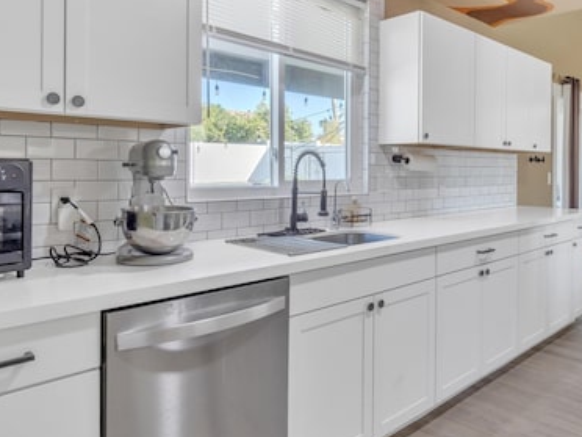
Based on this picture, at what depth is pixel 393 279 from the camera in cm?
219

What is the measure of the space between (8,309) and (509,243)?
257 centimetres

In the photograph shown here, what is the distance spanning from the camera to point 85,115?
169cm

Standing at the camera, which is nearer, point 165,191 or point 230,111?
point 165,191

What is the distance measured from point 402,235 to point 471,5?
2.28 m

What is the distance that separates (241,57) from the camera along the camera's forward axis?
255cm

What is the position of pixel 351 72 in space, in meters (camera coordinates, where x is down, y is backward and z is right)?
(-0.89, -3.07, 0.38)

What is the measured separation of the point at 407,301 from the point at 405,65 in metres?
1.53

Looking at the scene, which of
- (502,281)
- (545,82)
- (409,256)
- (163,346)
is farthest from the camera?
(545,82)

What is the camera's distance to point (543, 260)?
129 inches

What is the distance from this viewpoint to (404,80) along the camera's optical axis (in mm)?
3044

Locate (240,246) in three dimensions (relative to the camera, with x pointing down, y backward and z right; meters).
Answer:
(0.12, -2.20, -0.21)

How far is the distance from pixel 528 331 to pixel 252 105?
2213 mm

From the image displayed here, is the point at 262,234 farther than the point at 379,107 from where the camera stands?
No

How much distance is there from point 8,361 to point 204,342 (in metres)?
0.51

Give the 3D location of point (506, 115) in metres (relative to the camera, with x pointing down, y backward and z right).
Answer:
(-0.78, -3.66, 1.63)

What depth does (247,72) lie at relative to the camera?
2.59 m

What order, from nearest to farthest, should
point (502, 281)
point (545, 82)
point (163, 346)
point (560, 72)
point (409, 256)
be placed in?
point (163, 346) → point (409, 256) → point (502, 281) → point (545, 82) → point (560, 72)

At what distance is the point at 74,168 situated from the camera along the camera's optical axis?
1.97 meters

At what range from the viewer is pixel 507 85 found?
3664mm

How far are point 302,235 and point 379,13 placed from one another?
165cm

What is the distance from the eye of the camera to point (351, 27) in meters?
3.05

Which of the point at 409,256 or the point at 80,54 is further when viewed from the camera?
the point at 409,256
